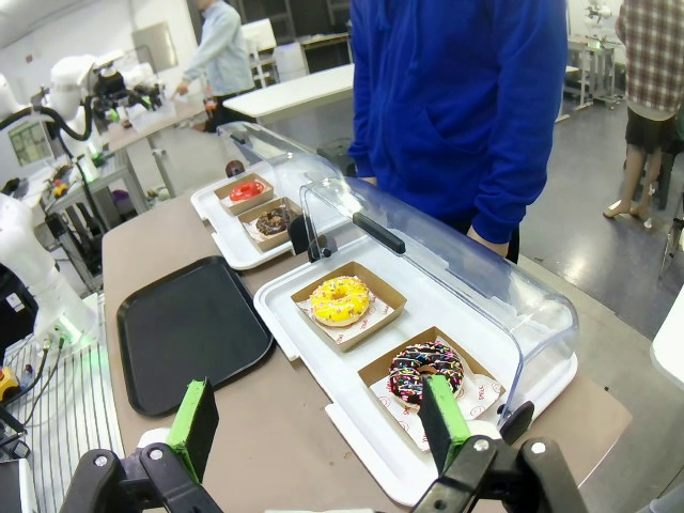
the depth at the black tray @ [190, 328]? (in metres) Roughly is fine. 0.65 metres
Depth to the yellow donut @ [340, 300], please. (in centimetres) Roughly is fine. 59 centimetres
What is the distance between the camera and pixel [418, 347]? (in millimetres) 488 millimetres
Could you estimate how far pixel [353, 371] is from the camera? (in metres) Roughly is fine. 0.52 metres
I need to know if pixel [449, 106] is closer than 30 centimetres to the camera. nope
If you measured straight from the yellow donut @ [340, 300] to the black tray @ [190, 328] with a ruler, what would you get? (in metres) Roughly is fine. 0.28 metres
